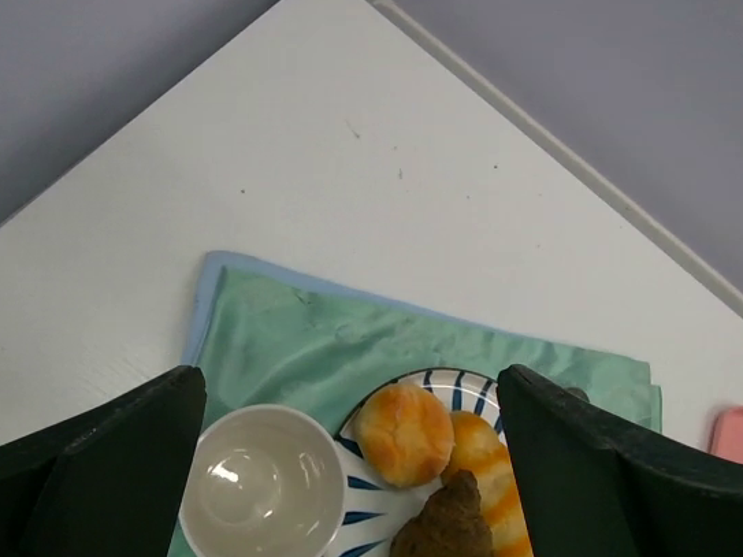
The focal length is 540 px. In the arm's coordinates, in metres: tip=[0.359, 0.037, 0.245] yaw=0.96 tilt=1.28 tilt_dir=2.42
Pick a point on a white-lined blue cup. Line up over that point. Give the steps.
White-lined blue cup: at (263, 498)
Going straight down, the gripper lands at: (255, 456)
Error right in the picture ≈ 0.008 m
Error up in the picture ≈ -0.024 m
Picture right, in the arm's axes = (cos(yaw), sin(yaw)) = (cos(0.96), sin(0.96)) = (0.574, 0.819)
Picture up, in the arm's axes = (-sin(yaw), cos(yaw)) = (-0.819, 0.574)
Move = error right × picture right + error up × picture up = 0.008 × (0.574, 0.819) + (-0.024) × (-0.819, 0.574) = (0.024, -0.007) m
Goal = tip + move = (0.359, 0.037) + (0.024, -0.007) = (0.383, 0.030) m
Distance to move = √(0.024² + (-0.007)²) = 0.025 m
Lined up to begin with (within 0.02 m)? 0.025 ≥ 0.02, so no
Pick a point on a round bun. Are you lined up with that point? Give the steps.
Round bun: at (402, 423)
Going straight down, the gripper lands at: (255, 456)
Error right in the picture ≈ 0.091 m
Error up in the picture ≈ 0.022 m
Picture right, in the arm's axes = (cos(yaw), sin(yaw)) = (cos(0.96), sin(0.96)) = (0.574, 0.819)
Picture up, in the arm's axes = (-sin(yaw), cos(yaw)) = (-0.819, 0.574)
Move = error right × picture right + error up × picture up = 0.091 × (0.574, 0.819) + 0.022 × (-0.819, 0.574) = (0.034, 0.087) m
Goal = tip + move = (0.359, 0.037) + (0.034, 0.087) = (0.393, 0.124) m
Distance to move = √(0.034² + 0.087²) = 0.093 m
Lined up (within 0.02 m)? 0.093 ≥ 0.02, so no
